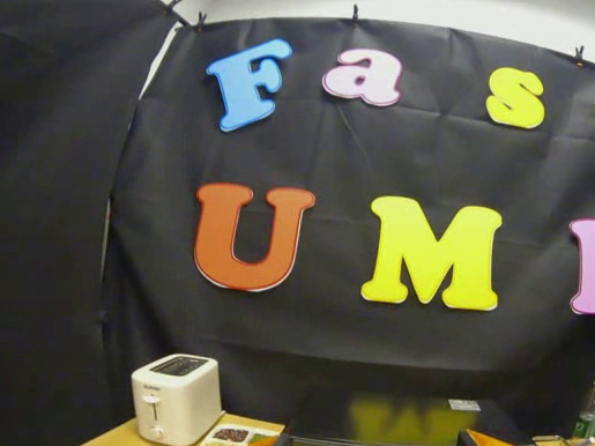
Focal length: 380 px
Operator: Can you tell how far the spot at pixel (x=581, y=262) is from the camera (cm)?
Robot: 70.8 centimetres
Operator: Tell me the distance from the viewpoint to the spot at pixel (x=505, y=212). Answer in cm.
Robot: 80.1 centimetres
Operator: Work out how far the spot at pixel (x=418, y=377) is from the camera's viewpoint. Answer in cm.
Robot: 71.3 centimetres
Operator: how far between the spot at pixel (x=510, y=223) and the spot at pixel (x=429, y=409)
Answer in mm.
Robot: 585 millimetres
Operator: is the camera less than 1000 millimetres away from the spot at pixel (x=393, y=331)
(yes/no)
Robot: yes
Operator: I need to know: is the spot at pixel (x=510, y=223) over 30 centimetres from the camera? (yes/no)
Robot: yes
